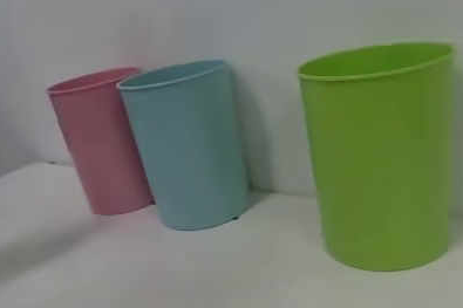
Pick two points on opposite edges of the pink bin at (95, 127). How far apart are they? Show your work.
Physical span ≈ 25.3 cm
Edge pixels: (91, 73), (126, 212)
Span in the image = √((126 − 91)² + (212 − 73)²) = 143 px
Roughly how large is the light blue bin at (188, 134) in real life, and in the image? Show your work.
Physical span ≈ 24.9 cm
Edge pixels: (171, 67), (211, 226)
Span in the image = √((211 − 171)² + (226 − 67)²) = 164 px
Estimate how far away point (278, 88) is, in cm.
63.9
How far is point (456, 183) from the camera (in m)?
0.55
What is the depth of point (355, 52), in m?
0.52
